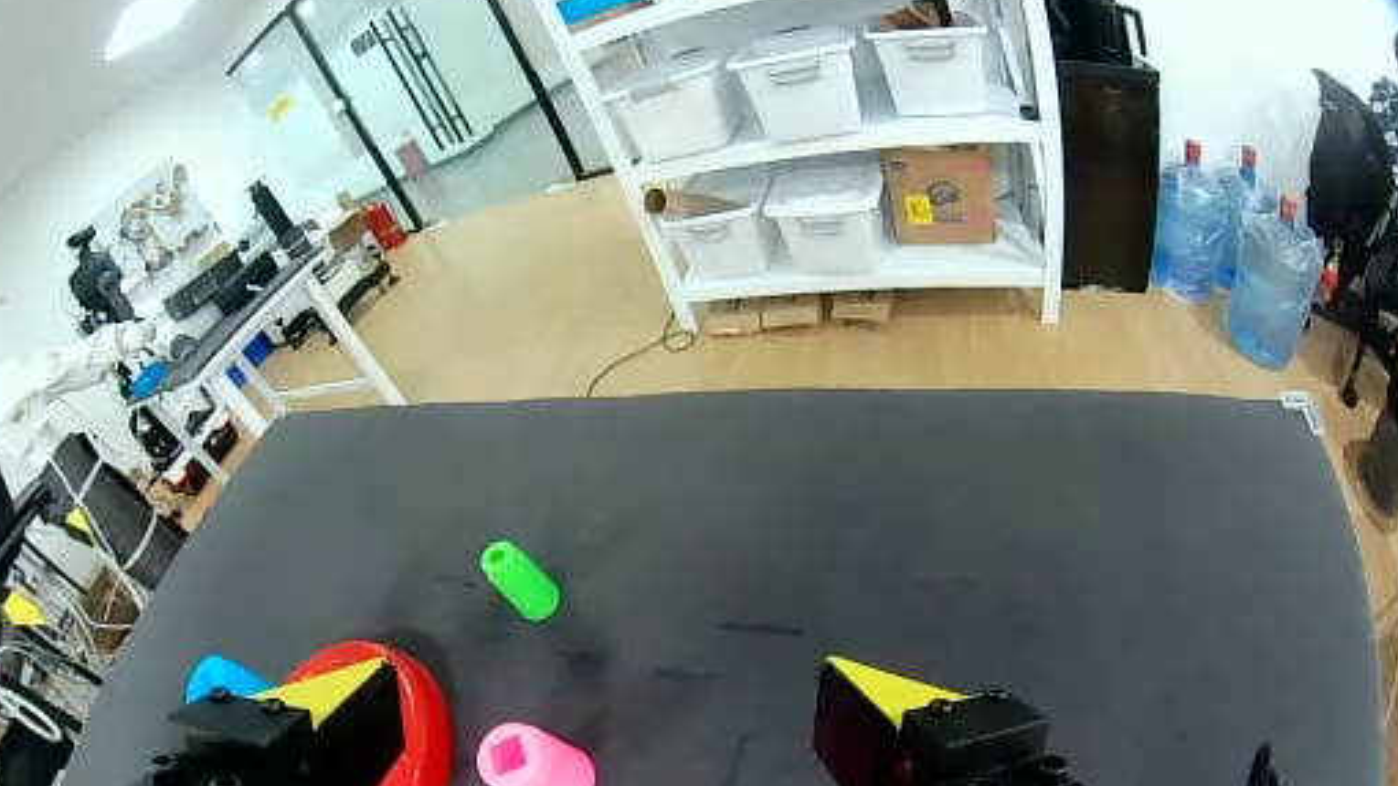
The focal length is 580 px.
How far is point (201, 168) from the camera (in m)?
3.214
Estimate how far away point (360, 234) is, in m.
3.497
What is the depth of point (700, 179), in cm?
153.7
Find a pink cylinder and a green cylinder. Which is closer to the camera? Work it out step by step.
Pink cylinder: pixel (535, 770), depth ≈ 22.6 cm
Green cylinder: pixel (524, 581), depth ≈ 32.7 cm
Depths: 22.6 < 32.7
Answer: pink cylinder
